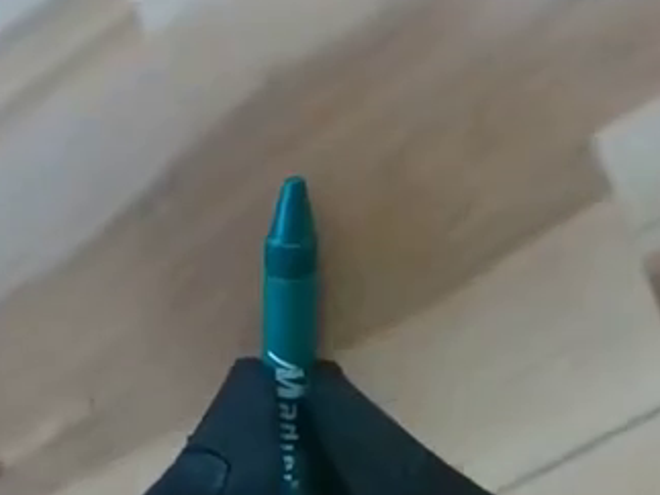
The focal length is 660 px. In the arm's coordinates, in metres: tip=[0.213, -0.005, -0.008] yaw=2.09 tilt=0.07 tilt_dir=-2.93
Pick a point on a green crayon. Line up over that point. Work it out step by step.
Green crayon: at (285, 297)
Where the gripper would land: (300, 397)
Gap right in the image ~ -0.003 m
Gap up in the image ~ 0.020 m
Image right, in the arm's axes = (cos(yaw), sin(yaw)) = (cos(2.09), sin(2.09)) = (-0.496, 0.868)
Image up, in the arm's axes = (-sin(yaw), cos(yaw)) = (-0.868, -0.496)
Move = gap right * image right + gap up * image up = -0.003 * (-0.496, 0.868) + 0.020 * (-0.868, -0.496) = (-0.016, -0.013) m
Target = tip + move = (0.213, -0.005) + (-0.016, -0.013) = (0.197, -0.018) m
Length of the move = sqrt((-0.016)**2 + (-0.013)**2) = 0.021 m
Lined up to begin with (within 0.02 m)? 0.021 >= 0.02, so no
